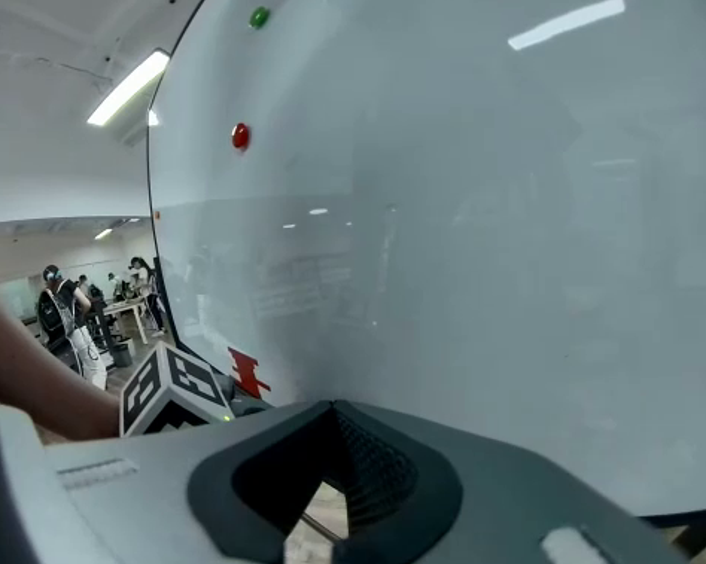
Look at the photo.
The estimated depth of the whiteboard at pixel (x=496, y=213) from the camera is 4.7 in.
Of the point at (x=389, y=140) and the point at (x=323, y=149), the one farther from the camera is the point at (x=323, y=149).
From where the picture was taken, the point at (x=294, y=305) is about 9.5 in away.
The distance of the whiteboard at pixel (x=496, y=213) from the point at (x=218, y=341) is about 19.9 in.
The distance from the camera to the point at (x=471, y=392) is 5.8 in.
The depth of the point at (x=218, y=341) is 16.6 in.
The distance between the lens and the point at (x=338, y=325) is 8.2 in.
